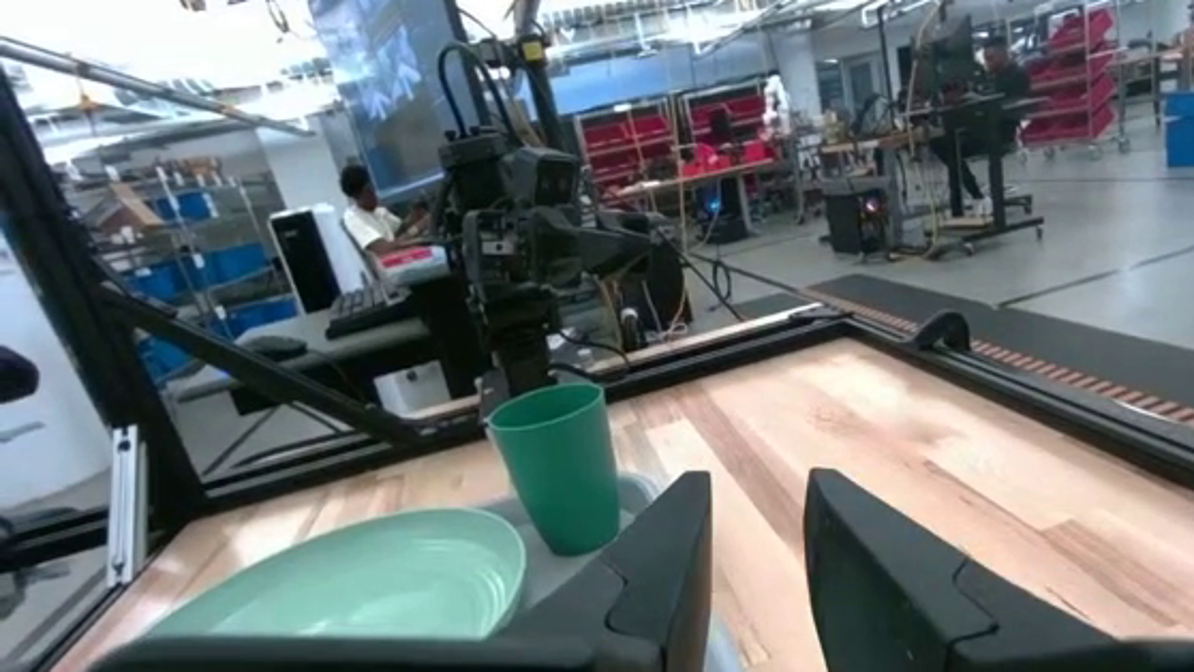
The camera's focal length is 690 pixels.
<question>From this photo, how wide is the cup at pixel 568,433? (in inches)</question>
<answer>Approximately 3 in.</answer>
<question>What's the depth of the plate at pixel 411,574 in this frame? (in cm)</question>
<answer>I'd estimate 50 cm.</answer>
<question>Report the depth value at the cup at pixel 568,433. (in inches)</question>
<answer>Roughly 18 in from the viewpoint.</answer>
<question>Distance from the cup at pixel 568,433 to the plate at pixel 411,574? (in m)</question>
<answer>Looks like 0.17 m.</answer>
